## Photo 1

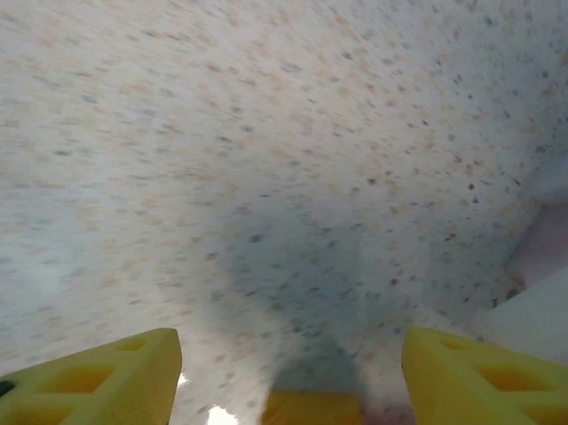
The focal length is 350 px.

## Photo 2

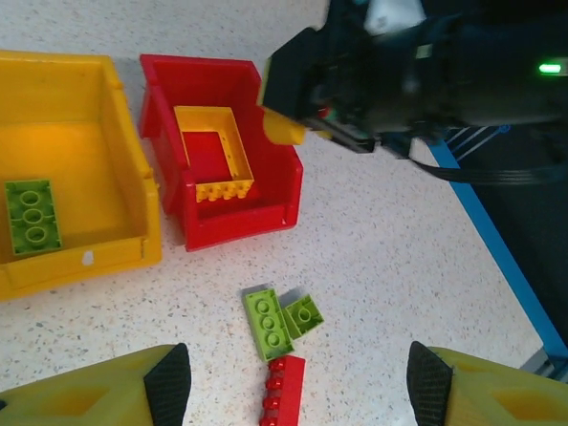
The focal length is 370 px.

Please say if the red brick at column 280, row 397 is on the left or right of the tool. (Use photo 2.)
left
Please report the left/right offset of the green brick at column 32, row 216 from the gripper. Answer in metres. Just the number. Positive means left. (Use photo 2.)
0.214
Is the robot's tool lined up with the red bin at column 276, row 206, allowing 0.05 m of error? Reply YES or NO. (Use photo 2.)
NO
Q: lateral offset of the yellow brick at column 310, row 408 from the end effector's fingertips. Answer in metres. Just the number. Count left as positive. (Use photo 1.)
-0.007
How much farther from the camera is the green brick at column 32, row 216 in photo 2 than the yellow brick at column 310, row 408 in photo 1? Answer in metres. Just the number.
0.175
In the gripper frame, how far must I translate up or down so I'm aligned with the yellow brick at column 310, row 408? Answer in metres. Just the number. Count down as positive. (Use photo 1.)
0.041
